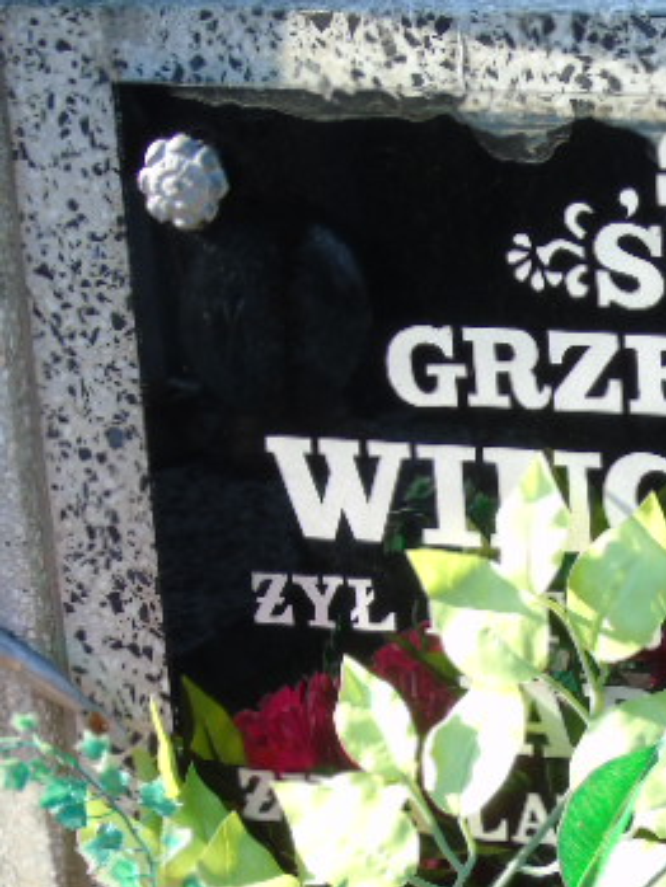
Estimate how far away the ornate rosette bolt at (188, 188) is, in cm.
253.9
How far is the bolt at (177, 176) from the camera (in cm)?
253.9
